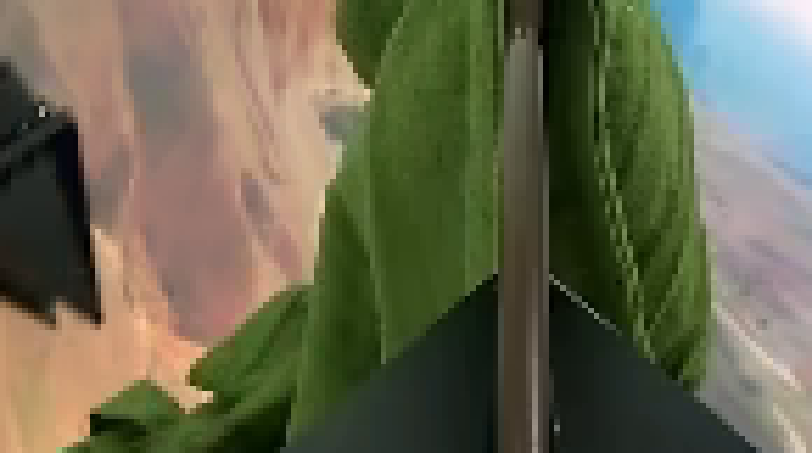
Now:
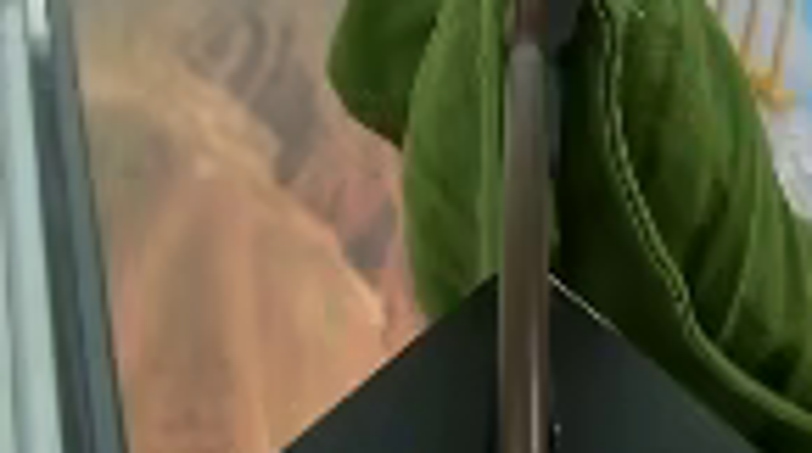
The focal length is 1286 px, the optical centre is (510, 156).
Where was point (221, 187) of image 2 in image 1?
out of view
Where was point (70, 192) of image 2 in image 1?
out of view
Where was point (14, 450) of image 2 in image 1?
out of view
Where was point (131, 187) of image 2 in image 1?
out of view
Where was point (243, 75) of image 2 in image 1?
out of view
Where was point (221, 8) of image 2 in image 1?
out of view
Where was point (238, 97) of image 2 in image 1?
out of view
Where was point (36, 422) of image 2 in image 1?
out of view
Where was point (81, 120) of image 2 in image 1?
out of view
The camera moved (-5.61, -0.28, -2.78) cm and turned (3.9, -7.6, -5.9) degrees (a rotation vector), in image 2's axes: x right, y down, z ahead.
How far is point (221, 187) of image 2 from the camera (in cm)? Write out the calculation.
Same point in image 1: out of view, so can't triangulate
Depth ≈ 84.2 cm
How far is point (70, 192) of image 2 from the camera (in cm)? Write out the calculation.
Same point in image 1: out of view, so can't triangulate
Depth ≈ 83.3 cm
